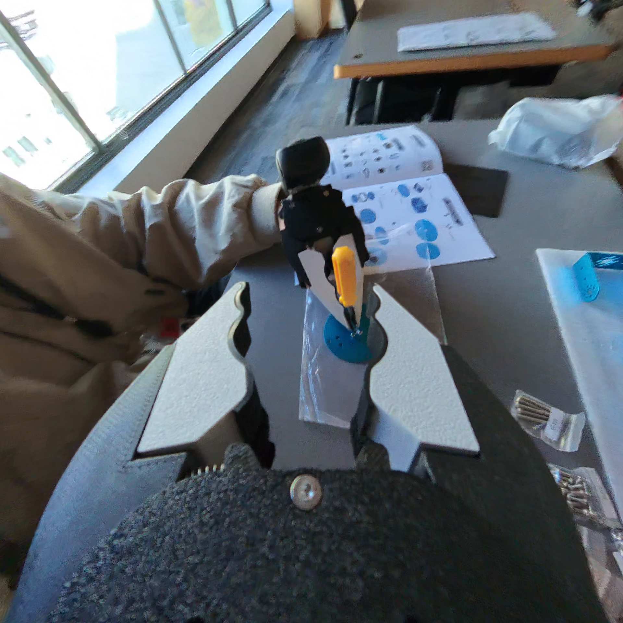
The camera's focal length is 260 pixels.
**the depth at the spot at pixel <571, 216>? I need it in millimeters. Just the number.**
393

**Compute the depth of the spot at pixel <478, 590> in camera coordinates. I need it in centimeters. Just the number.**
3.9

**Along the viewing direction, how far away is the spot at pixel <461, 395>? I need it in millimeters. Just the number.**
73

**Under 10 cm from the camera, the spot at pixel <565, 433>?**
Nope.

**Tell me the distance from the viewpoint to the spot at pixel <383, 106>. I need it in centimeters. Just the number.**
124.7

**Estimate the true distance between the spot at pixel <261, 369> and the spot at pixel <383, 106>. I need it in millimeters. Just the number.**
1452

